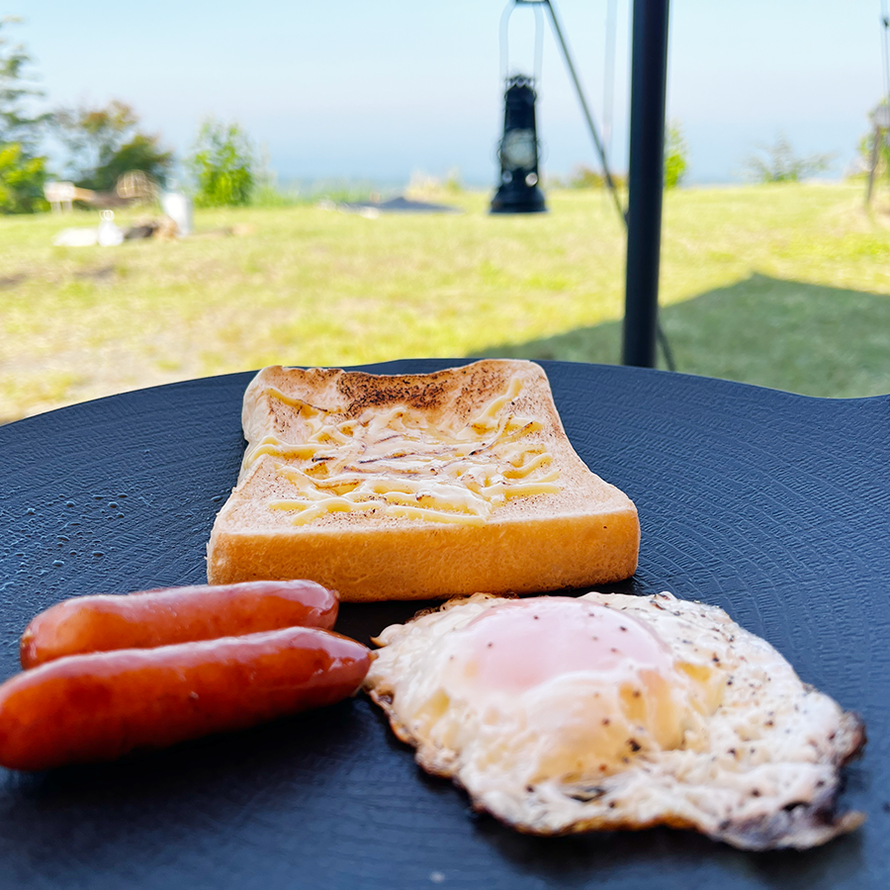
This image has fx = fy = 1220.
Query: how long is the fried egg near (617, 718)
a: 115 mm
b: 65 mm
Result: a: 115 mm
Query: how long is the egg yolk near (570, 687)
a: 63 mm
b: 266 mm
c: 130 mm
Result: a: 63 mm
Query: Does the egg yolk near (570, 687) fit in 32 mm of space side to side?
a: Yes
b: No
Result: b: No
Query: Say the depth of the egg yolk near (570, 687).
a: 156 mm
b: 292 mm
Result: b: 292 mm
